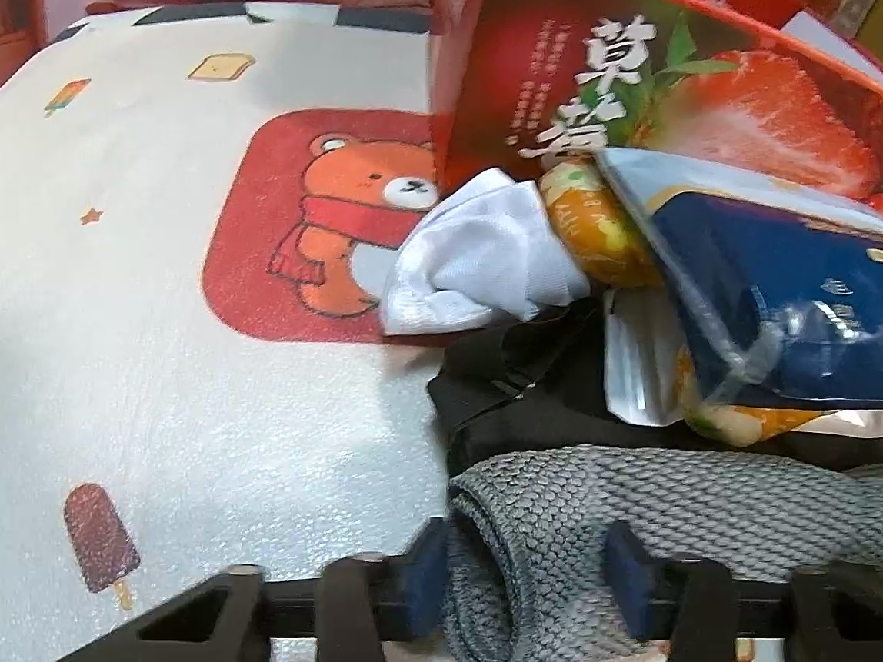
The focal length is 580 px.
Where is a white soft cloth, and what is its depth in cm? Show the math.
Pixel: (486, 257)
Endpoints: (381, 300), (549, 227)
Apparent span = √((549 − 381)² + (300 − 227)²) = 183 px
Real span ≈ 6.5 cm
Depth = focal length × real span ÷ apparent span = 580 × 6.5 ÷ 183 = 20.6 cm
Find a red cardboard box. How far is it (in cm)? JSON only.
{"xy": [575, 34], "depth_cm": 19.5}
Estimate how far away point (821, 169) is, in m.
0.262
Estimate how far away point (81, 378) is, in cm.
15.8
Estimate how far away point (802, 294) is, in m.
0.148
